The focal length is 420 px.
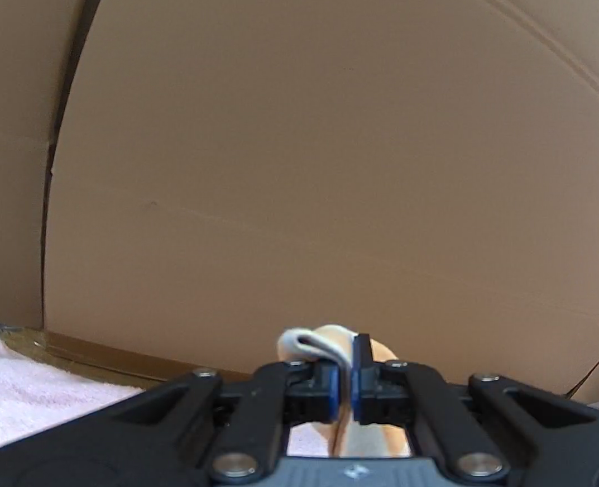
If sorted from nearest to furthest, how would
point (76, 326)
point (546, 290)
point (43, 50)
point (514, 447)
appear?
point (514, 447) → point (43, 50) → point (76, 326) → point (546, 290)

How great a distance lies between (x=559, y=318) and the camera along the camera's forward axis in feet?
1.298

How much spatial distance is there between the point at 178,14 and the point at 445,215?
0.780ft

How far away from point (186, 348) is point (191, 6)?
0.836 feet

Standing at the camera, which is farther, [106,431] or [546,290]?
[546,290]

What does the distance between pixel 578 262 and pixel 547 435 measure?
0.385 meters

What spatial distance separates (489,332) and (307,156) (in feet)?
0.858

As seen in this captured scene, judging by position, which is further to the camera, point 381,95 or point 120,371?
point 120,371

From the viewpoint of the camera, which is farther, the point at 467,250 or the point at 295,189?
the point at 467,250

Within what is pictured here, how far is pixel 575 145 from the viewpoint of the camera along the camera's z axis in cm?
29.8

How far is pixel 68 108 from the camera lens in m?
0.235

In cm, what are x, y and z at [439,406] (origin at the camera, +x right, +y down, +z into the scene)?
(2.7, 3.3, 7.6)

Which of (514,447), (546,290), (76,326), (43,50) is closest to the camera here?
(514,447)

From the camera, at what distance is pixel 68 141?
0.795 ft

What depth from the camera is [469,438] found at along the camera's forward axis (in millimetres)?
64

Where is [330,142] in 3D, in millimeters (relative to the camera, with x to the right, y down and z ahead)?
(19, -66, 268)

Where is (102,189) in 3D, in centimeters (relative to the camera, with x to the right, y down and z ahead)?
(-13.4, -3.5, 25.8)

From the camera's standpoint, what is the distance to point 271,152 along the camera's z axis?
265mm

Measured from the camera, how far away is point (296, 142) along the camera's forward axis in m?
0.264

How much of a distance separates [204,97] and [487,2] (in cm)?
20.4

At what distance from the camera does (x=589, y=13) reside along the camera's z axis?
249mm

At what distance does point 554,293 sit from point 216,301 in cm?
33.1

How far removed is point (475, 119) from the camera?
0.274 metres
